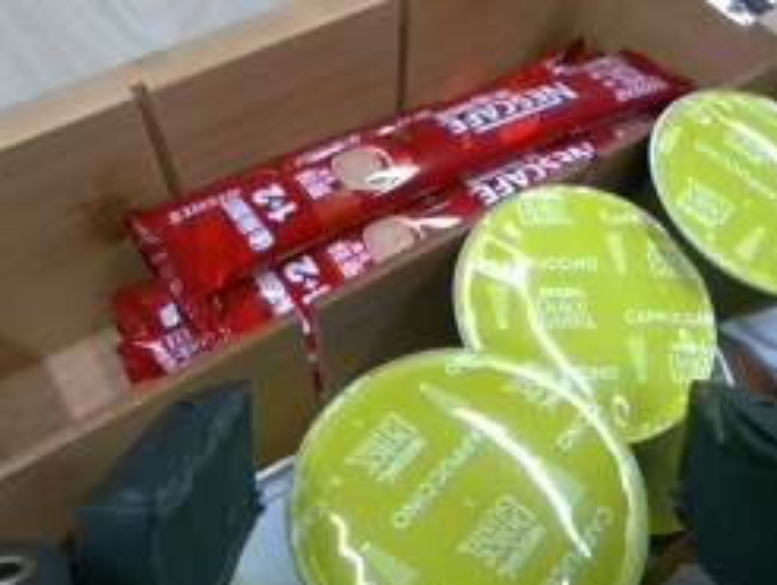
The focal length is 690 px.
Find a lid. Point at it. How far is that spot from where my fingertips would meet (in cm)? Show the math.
Where the fingertips would meet: at (460, 418), depth ≈ 11.2 cm
Lid: at (469, 517), depth ≈ 9.8 cm
Ahead = object depth - fingertip depth = 9.8 - 11.2 = -1.4 cm
Right of the fingertips ≈ 0.0 cm
Down from the fingertips ≈ 1.3 cm
Total distance = √(ahead² + right² + down²) = √((-1.4)² + 0.0² + 1.3²) = 1.9 cm
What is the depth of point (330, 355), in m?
0.135
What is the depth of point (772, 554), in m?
0.073
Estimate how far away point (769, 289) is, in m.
0.131
